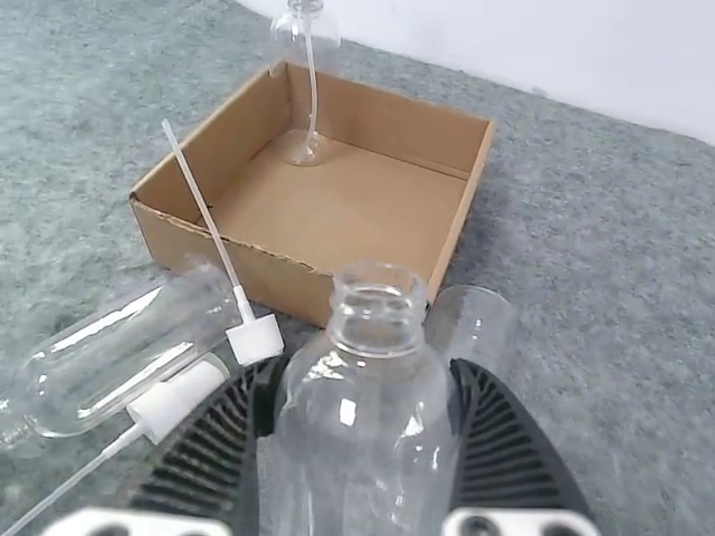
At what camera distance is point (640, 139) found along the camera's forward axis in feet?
1.35

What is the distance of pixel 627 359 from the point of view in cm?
27.1

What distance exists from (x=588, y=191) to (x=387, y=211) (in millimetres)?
150

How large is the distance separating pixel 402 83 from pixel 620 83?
17.7cm

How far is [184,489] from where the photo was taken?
3.20 inches

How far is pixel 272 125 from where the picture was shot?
34.6 centimetres

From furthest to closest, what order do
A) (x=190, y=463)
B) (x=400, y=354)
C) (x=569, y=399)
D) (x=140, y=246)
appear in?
(x=140, y=246) → (x=569, y=399) → (x=400, y=354) → (x=190, y=463)

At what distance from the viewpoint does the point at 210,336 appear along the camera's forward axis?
254mm

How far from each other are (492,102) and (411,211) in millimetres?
162

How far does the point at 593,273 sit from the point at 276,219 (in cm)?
19.7

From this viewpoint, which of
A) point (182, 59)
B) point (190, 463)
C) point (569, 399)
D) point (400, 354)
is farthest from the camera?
point (182, 59)

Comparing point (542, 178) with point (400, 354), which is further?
point (542, 178)

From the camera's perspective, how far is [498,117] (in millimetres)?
410

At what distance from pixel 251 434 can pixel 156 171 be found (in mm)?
193

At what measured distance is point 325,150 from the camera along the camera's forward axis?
35.6 cm

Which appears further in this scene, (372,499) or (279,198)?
(279,198)

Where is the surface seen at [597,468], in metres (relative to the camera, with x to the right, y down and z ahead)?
(0.104, 0.091, 0.231)

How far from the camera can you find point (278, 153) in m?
0.35

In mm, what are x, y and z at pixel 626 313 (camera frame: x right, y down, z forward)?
(149, 26, 292)

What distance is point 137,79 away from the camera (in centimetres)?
39.2

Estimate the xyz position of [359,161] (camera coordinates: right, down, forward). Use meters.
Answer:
(-0.007, -0.075, 0.352)

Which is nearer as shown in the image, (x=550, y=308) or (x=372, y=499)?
(x=372, y=499)

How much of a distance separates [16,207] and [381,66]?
300 millimetres
